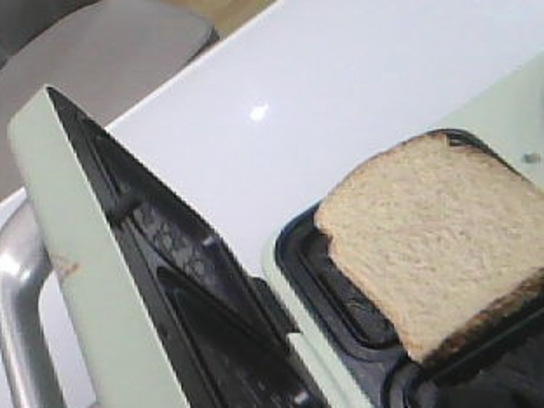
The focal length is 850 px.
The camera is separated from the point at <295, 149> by 66.2cm.
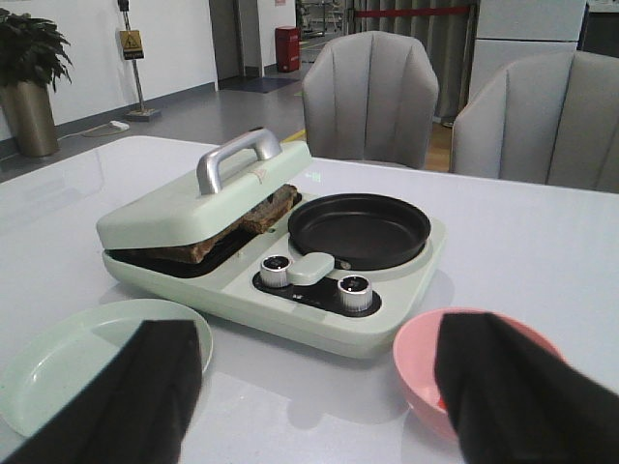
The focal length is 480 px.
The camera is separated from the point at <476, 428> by 8.4cm.
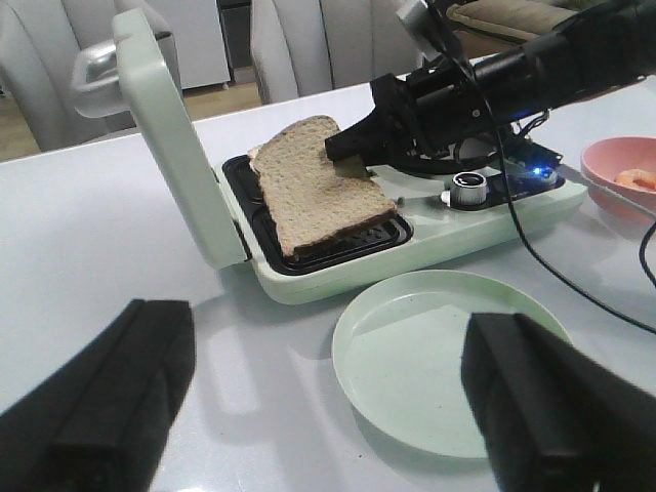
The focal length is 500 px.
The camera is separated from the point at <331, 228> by 43.2cm.
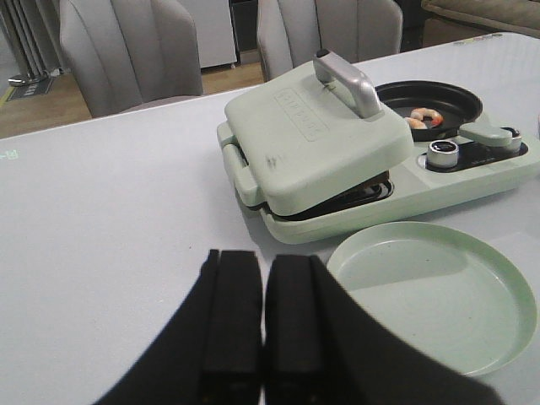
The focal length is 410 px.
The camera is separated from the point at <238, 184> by 46.1cm.
